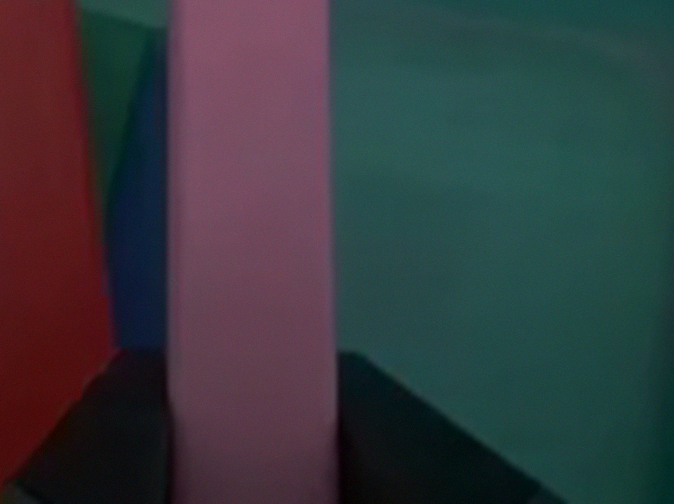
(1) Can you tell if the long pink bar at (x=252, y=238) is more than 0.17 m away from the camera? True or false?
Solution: false
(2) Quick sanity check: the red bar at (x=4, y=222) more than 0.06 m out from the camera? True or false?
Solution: true
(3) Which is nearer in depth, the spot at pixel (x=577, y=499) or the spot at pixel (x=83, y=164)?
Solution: the spot at pixel (x=83, y=164)
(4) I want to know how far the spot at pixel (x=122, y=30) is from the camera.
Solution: around 0.157 m
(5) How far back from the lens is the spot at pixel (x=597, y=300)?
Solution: around 0.201 m
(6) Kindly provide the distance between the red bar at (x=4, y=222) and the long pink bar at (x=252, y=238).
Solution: around 0.057 m
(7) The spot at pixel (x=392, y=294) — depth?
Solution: around 0.191 m
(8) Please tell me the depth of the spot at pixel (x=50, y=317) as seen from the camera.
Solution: around 0.135 m
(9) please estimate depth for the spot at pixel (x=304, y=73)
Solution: around 0.093 m
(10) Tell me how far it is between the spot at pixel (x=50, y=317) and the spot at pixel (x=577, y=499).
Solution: around 0.106 m
